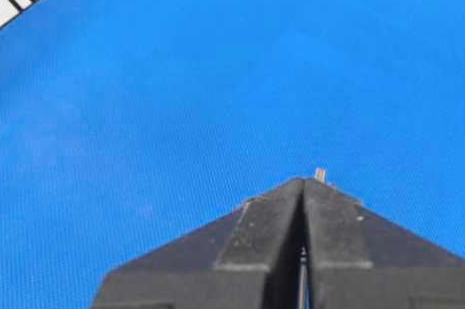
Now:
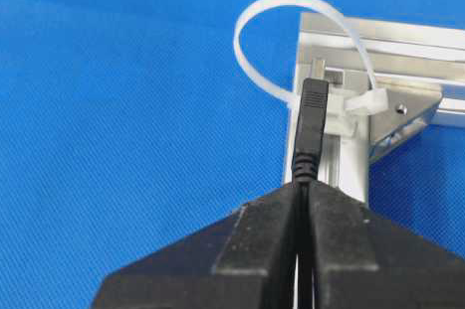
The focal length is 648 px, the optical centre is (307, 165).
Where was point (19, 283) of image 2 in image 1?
hidden
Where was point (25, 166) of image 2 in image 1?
[421, 167]
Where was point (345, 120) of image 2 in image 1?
out of view
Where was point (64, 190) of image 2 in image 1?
[448, 195]
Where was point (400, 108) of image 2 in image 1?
out of view
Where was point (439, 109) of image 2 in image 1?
out of view
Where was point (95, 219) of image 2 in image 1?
out of view
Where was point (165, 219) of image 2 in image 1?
out of view
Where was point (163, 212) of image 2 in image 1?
out of view
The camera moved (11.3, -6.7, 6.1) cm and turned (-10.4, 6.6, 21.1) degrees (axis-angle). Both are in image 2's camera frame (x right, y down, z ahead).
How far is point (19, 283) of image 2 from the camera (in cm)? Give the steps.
Match in image 1: hidden, so can't triangulate
Depth ≈ 22.1 cm
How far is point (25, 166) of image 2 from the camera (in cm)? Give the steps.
Match in image 1: (421, 167)
Lens distortion: small
Corrected for the turn = (421, 167) rotated by (10.4, -6.6, -21.1) degrees = (320, 23)
Shift in x = 320 − 25 = 295 px
Pixels from centre = 320 − 307 = 13 px
Depth = (focal length × move right − pixels from centre × move ahead) ÷ shift = (648 × 11.3 − 13 × 6.1) ÷ 295 = (7322.4 − 79.3) ÷ 295 = 7243.1 ÷ 295 = 24.6 cm
